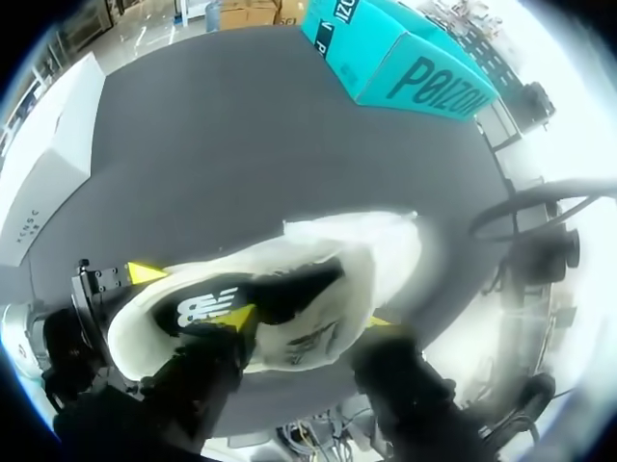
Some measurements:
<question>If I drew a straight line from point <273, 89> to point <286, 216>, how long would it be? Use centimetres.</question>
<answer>approx 19.1 cm</answer>
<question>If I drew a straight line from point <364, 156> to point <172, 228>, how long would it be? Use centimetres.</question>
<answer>approx 25.4 cm</answer>
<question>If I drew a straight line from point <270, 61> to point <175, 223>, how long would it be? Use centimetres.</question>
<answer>approx 29.7 cm</answer>
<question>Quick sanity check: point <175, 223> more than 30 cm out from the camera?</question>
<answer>No</answer>
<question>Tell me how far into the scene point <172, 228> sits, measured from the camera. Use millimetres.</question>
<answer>About 187 mm.</answer>
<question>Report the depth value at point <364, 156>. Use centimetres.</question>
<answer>Approximately 25.3 cm.</answer>
